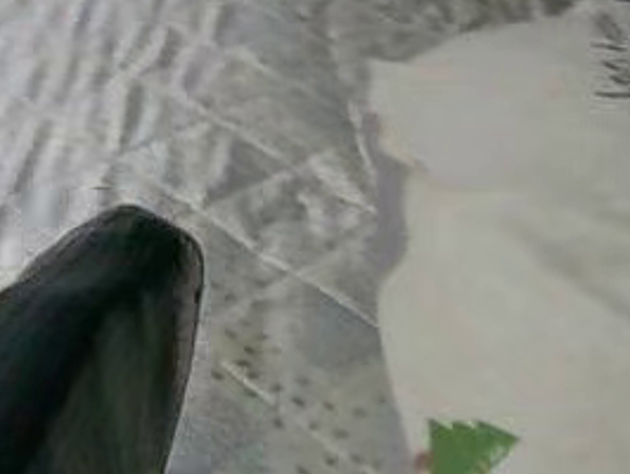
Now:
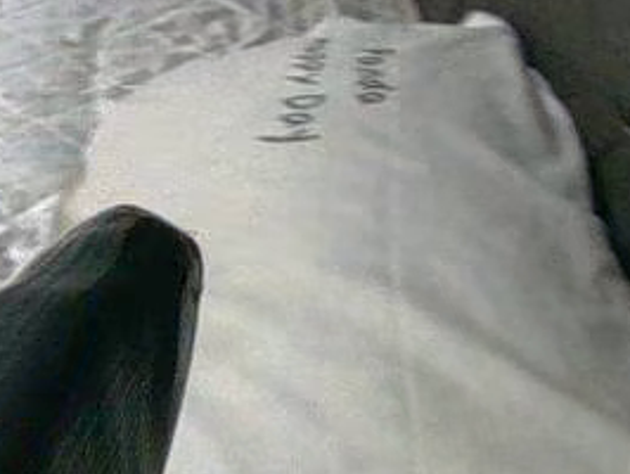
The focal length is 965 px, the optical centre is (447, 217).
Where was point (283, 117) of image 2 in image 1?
[610, 76]
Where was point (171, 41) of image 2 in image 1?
[393, 20]
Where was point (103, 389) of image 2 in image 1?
on the gripper
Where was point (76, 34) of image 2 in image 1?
[307, 10]
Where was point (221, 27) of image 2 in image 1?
[435, 9]
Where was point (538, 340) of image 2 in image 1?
out of view
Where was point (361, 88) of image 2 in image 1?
out of view
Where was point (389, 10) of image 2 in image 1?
[587, 0]
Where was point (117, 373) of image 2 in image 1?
on the gripper
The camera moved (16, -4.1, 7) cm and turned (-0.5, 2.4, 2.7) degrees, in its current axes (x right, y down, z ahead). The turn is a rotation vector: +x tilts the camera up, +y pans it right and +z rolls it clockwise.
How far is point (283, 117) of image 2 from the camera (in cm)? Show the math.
In image 1: (610, 76)
Lens distortion: small
With the camera's turn undone = (610, 76) rotated by (0.5, -2.4, -2.7) degrees = (562, 62)
Disparity in x = 562 - 283 = 279 px
Pixels from centre = 562 - 447 = 115 px
Depth = (focal length * move right - pixels from centre * move ahead) / disparity = (965 * 16 - 115 * 7) / 279 = (15440 - 805) / 279 = 14635 / 279 = 52.5 cm
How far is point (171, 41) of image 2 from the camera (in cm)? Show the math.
In image 1: (393, 20)
Lens distortion: small
With the camera's turn undone = (393, 20) rotated by (0.5, -2.4, -2.7) degrees = (343, 14)
Disparity in x = 343 - 171 = 172 px
Pixels from centre = 343 - 447 = -104 px
Depth = (focal length * move right - pixels from centre * move ahead) / disparity = (965 * 16 - (-104) * 7) / 172 = (15440 - (-728)) / 172 = 16168 / 172 = 94.0 cm
